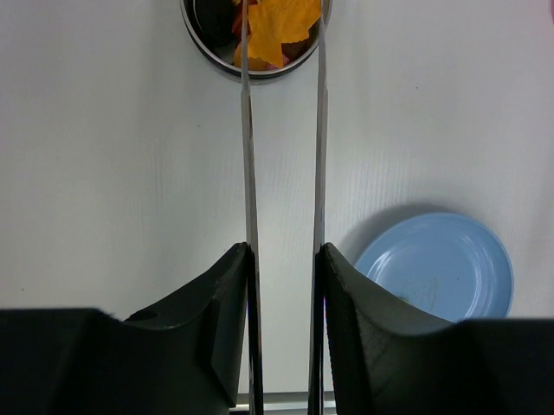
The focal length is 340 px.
distance from camera to pixel 278,212? Report lengths in m.
Answer: 0.358
i need the depth for pixel 70,142
Report lengths in m.
Answer: 0.321
is the camera less than 0.18 meters away from pixel 481,49
Answer: No.
Tell me the distance between pixel 481,49 and pixel 96,118. Report lengths in m.
Answer: 0.394
Give me the depth of pixel 93,20. Report lengths in m.
Answer: 0.303
what depth is pixel 16,113 at
Report lengths in m.
Answer: 0.311
How far is pixel 106,87 from where the picture was taken? Report lengths in m.
Answer: 0.316
